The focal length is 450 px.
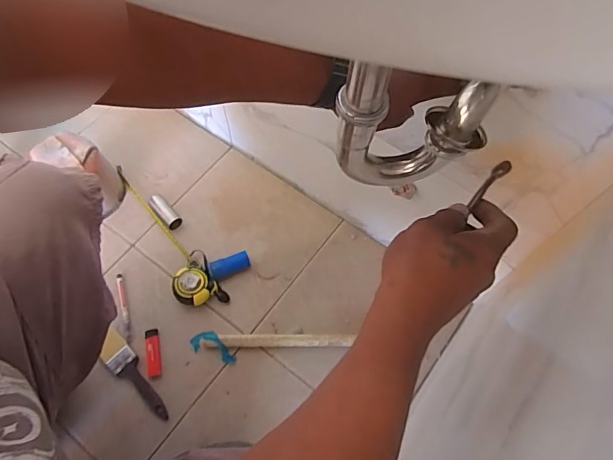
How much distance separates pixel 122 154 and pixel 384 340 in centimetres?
86.7

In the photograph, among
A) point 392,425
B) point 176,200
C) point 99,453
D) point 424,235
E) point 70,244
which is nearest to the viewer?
point 392,425

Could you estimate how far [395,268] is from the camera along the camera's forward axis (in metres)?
0.336

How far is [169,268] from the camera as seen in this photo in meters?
0.878

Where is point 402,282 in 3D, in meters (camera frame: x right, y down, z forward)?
(0.069, 0.038, 0.330)

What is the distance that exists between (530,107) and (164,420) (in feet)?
2.358

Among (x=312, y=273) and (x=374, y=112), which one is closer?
(x=374, y=112)

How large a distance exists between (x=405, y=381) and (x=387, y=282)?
0.225 ft

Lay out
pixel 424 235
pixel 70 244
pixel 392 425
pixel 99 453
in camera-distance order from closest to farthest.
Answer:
pixel 392 425 < pixel 424 235 < pixel 70 244 < pixel 99 453

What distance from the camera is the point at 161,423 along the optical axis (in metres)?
0.771

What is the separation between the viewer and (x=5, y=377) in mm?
353

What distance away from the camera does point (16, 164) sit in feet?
1.675

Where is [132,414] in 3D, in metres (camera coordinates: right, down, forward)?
(-0.300, 0.316, 0.780)

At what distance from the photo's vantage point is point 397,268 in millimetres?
336

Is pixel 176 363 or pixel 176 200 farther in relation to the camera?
pixel 176 200

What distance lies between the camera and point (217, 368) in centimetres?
80.5

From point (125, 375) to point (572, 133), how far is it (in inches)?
30.09

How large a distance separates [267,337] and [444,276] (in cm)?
53.6

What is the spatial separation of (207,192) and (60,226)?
46.2 centimetres

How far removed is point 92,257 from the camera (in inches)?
21.49

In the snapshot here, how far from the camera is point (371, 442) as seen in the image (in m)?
0.286

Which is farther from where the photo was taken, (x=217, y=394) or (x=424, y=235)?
(x=217, y=394)

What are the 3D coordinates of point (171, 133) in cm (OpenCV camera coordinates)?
(-30.7, -22.0, 103.0)
